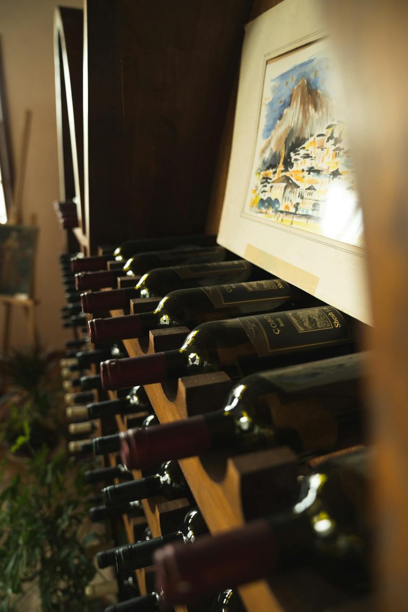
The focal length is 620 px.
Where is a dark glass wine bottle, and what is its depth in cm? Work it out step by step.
Location: (239, 347)
Endpoints: (102, 374), (354, 325)
Span in the image = sqrt((354 - 102)^2 + (374 - 325)^2) = 257 px
Actual span ≈ 25.1 cm
Depth = focal length * actual span / span in the image = 620 * 25.1 / 257 = 60.6 cm
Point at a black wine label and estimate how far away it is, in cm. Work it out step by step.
Location: (295, 329)
Endpoints: (246, 334), (346, 325)
Span in the image = sqrt((346 - 246)^2 + (334 - 325)^2) = 100 px
Actual span ≈ 9.8 cm
Depth = focal length * actual span / span in the image = 620 * 9.8 / 100 = 60.8 cm
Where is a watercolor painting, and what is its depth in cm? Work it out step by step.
Location: (304, 152)
Endpoints: (293, 51), (313, 232)
Span in the image = sqrt((313 - 293)^2 + (232 - 51)^2) = 182 px
Actual span ≈ 20.2 cm
Depth = focal length * actual span / span in the image = 620 * 20.2 / 182 = 68.8 cm
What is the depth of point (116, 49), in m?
0.77
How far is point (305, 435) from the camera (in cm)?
52.0
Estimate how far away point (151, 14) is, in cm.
75.8
